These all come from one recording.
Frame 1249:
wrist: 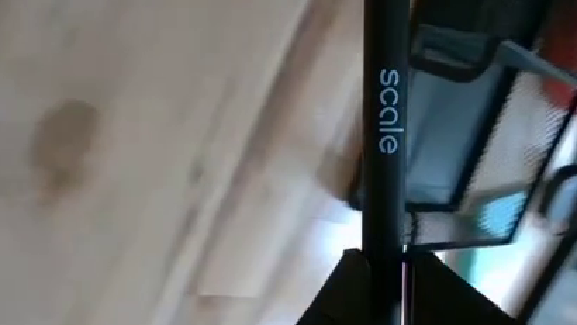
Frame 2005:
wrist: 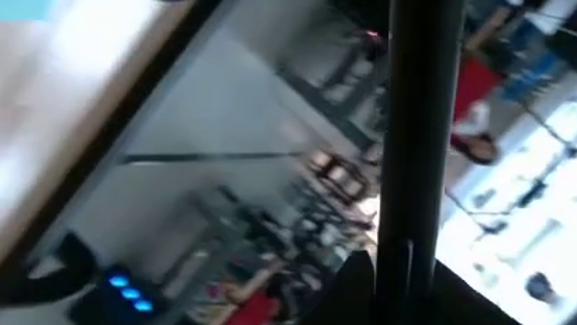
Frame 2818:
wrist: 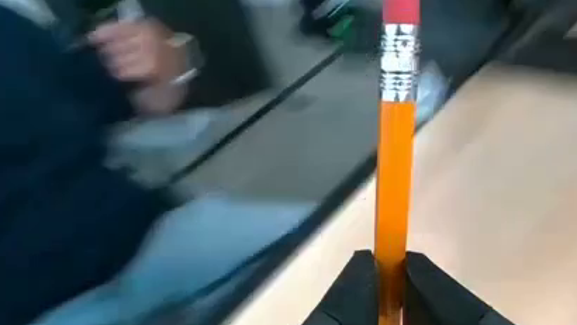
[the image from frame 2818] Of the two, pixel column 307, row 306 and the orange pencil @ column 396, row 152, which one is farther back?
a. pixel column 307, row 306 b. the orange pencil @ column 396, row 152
a. pixel column 307, row 306

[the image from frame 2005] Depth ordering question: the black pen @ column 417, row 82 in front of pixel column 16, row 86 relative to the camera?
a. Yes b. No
a. Yes

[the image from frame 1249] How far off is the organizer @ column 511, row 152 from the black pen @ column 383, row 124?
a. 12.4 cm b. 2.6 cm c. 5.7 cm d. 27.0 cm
d. 27.0 cm

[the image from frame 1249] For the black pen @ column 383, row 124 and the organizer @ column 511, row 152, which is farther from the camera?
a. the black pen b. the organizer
b. the organizer

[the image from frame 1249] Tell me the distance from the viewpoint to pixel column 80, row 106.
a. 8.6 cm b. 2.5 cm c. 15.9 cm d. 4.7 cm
c. 15.9 cm

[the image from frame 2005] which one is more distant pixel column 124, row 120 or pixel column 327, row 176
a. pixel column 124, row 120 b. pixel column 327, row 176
b. pixel column 327, row 176

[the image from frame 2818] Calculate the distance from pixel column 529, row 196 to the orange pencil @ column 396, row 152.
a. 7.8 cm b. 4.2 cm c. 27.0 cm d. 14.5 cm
c. 27.0 cm

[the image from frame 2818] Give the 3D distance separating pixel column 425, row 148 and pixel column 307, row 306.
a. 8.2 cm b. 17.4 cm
b. 17.4 cm

